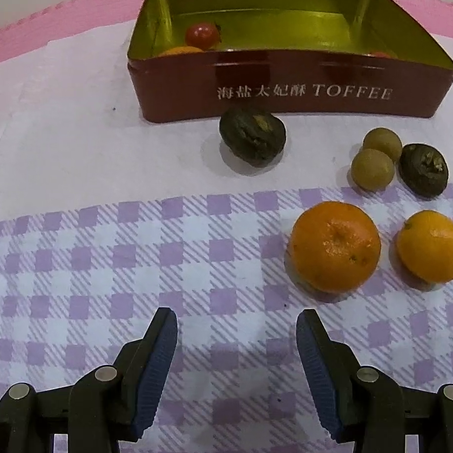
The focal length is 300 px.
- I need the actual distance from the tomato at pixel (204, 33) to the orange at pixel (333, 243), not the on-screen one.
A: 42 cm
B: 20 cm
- B
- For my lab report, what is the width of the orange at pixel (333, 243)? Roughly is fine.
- 4 cm
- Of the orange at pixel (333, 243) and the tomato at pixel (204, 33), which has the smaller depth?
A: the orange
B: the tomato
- A
